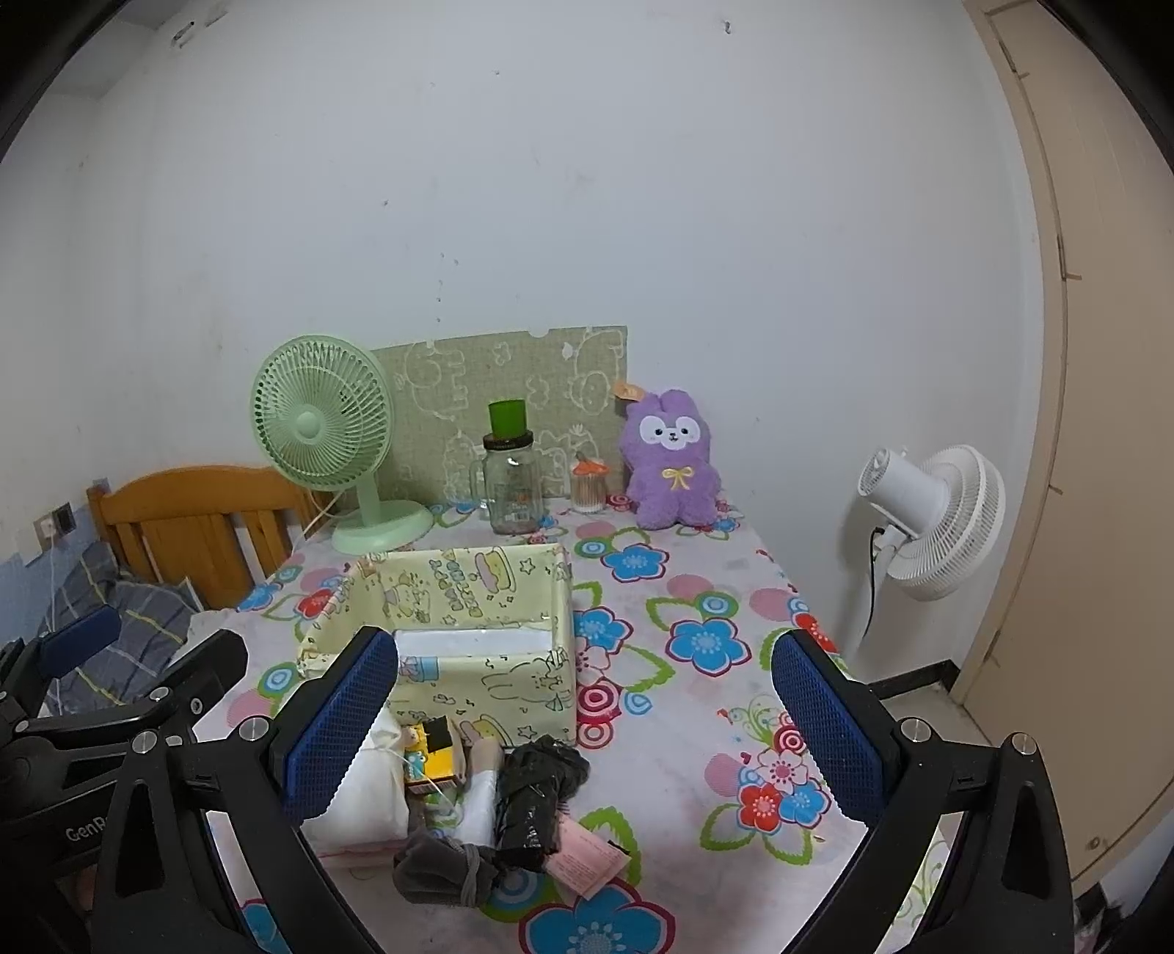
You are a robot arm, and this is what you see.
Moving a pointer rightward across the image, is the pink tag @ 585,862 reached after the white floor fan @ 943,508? no
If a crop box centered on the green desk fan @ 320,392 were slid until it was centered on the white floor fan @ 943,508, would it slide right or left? right
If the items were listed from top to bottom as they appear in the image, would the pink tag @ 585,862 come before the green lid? no
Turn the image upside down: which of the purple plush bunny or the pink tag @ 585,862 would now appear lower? the purple plush bunny
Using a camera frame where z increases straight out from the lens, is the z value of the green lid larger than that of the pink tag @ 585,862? yes
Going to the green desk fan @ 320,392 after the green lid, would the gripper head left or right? left
